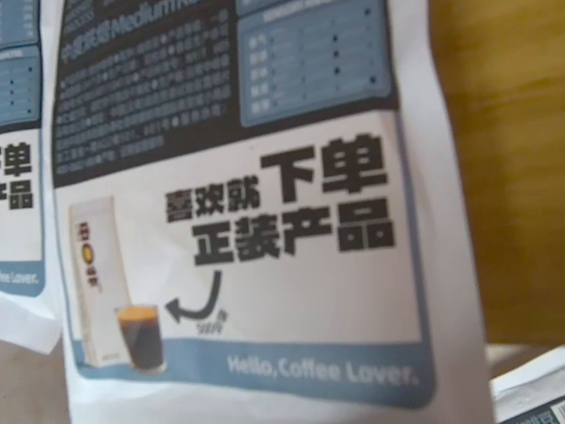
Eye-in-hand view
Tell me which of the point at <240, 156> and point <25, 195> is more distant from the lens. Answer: Point <25, 195>.
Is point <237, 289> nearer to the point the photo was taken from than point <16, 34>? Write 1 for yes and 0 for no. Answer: 1
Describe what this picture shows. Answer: A slightly blurry close-up shows a white, blue and black coffee bag with Chinese text and a printed glass of coffee, with parts of similar bags at the edges and a brown wood-like surface behind.
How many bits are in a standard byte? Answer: Eight bits
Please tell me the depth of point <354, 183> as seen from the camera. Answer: 76mm.
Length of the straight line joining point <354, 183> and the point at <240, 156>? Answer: 23mm.
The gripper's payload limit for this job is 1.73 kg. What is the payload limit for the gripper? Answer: 1.73 kg
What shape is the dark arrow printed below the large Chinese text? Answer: It is a curved arrow that bends down and points to the left.
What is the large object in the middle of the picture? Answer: It is a printed coffee bag.
